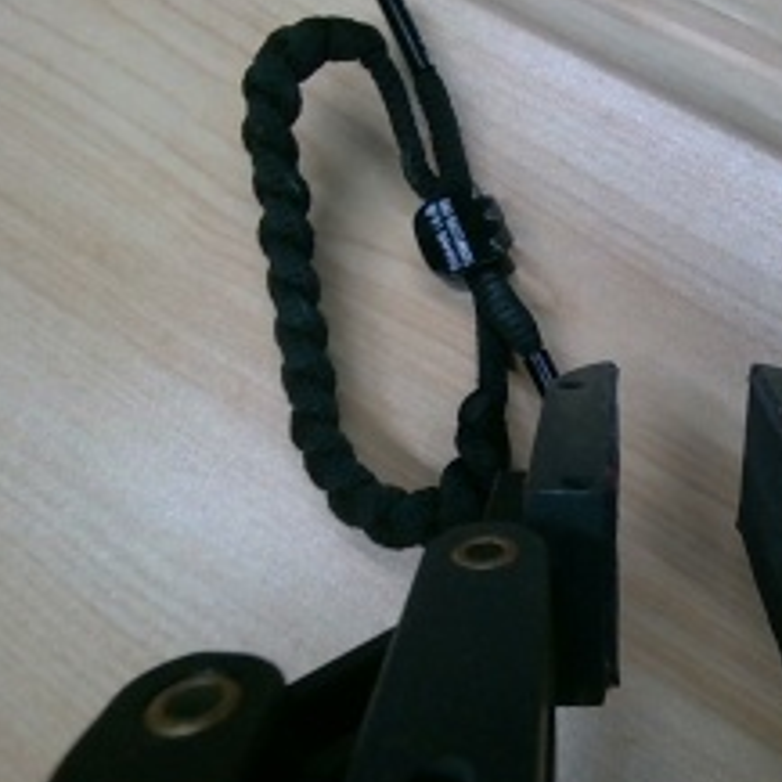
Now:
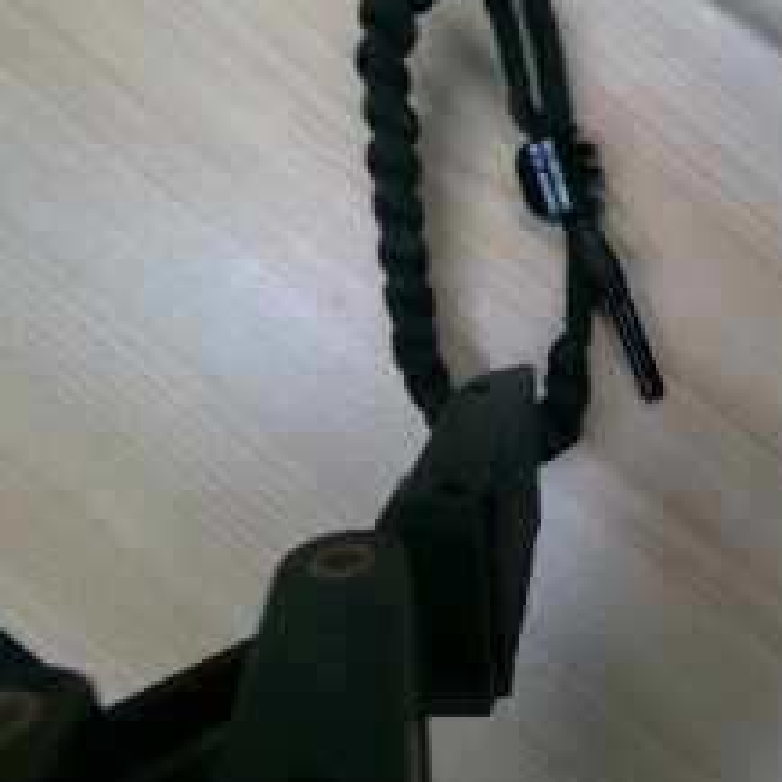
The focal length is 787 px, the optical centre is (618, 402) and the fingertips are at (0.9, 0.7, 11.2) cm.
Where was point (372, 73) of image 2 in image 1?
[257, 142]
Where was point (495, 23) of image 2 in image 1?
[384, 95]
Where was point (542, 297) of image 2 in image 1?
[455, 365]
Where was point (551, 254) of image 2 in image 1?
[461, 319]
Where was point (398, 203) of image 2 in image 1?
[290, 272]
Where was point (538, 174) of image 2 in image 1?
[437, 234]
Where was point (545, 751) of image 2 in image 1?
out of view
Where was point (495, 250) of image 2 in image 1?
[401, 322]
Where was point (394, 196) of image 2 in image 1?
[287, 265]
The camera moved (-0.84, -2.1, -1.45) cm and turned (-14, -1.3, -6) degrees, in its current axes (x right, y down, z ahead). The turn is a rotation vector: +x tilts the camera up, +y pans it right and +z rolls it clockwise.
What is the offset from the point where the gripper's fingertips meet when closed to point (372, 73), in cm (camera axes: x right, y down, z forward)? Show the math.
In image 1: (257, 142)
Lens distortion: small
Corrected for the turn = (257, 142) rotated by (14, 1.3, 6) degrees = (277, -133)
Parallax in y = -133 - 73 = -206 px
Pixels from centre = -133 - 402 = -535 px
Depth = (focal length * move down - pixels from centre * move ahead) / parallax = (787 * (-2.1) - (-535) * (-1.45)) / (-206) = (-1652.7 - 775.75) / (-206) = -2428.45 / (-206) = 11.8 cm
Right of the camera = (x - centre x) * depth / focal length = (372 - 618) * 11.8 / 787 = -3.7 cm
Down from the camera = (y - centre y) * depth / focal length = (73 - 402) * 11.8 / 787 = -4.9 cm
From the fingertips = (right, down, depth) - fingertips = (-3.7, -4.9, 11.8) - (0.9, 0.7, 11.2) = (-4.6, -5.6, 0.6) cm
If I closed now, would that point be between the fingertips? no
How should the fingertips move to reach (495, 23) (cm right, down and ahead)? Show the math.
In image 1: (384, 95)
Lens distortion: small
Corrected for the turn = (384, 95) rotated by (14, 1.3, 6) degrees = (420, -179)
Parallax in y = -179 - 23 = -202 px
Pixels from centre = -179 - 402 = -581 px
Depth = (focal length * move down - pixels from centre * move ahead) / parallax = (787 * (-2.1) - (-581) * (-1.45)) / (-202) = (-1652.7 - 842.45) / (-202) = -2495.15 / (-202) = 12.4 cm
Right of the camera = (x - centre x) * depth / focal length = (495 - 618) * 12.4 / 787 = -1.9 cm
Down from the camera = (y - centre y) * depth / focal length = (23 - 402) * 12.4 / 787 = -6.0 cm
From the fingertips = (right, down, depth) - fingertips = (-1.9, -6.0, 12.4) - (0.9, 0.7, 11.2) = (-2.8, -6.7, 1.2) cm
If I closed now, would that point be between the fingertips? no
